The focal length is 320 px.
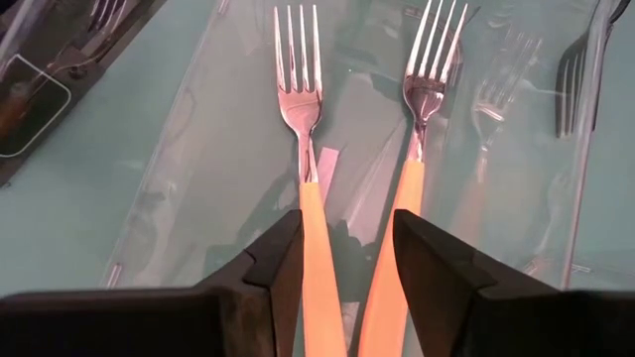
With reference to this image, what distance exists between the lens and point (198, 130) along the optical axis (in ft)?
0.58

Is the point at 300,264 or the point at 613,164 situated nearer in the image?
the point at 300,264

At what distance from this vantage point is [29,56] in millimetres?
139

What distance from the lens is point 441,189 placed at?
7.07 inches

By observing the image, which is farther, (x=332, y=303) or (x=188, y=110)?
(x=188, y=110)

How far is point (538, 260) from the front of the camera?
0.18 meters

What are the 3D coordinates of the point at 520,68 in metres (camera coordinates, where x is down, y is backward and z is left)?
(-0.068, -0.196, -0.125)

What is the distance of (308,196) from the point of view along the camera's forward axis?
6.34 inches

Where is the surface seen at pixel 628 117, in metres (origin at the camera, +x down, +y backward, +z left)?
(-0.037, -0.194, -0.189)

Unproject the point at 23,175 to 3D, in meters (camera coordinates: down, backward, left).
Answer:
(-0.002, -0.166, 0.152)

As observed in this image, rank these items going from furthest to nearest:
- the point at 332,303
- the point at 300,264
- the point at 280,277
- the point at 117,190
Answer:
1. the point at 117,190
2. the point at 332,303
3. the point at 300,264
4. the point at 280,277

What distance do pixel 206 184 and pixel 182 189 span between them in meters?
0.01

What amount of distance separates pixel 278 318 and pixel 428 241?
1.58 inches

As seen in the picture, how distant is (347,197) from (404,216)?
0.08 metres

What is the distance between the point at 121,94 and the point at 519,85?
9.11 inches

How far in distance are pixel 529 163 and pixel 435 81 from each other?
7.2cm

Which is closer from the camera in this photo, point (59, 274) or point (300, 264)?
point (300, 264)

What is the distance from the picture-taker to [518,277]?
0.208 ft

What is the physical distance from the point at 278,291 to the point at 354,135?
0.13 metres

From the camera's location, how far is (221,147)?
175 millimetres

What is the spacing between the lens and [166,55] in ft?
0.60

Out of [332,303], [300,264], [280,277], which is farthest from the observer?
[332,303]

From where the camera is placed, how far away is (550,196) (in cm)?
18.2
